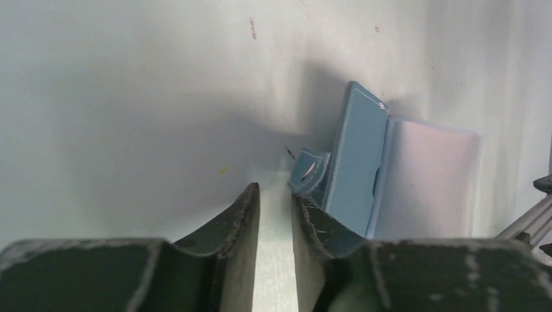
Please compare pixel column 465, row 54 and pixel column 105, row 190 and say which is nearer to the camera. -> pixel column 105, row 190
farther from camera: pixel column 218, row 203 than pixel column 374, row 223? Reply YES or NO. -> NO
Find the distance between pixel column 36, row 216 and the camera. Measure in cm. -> 10.1
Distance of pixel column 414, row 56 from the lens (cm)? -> 23.1
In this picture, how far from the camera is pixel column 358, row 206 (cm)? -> 17.4
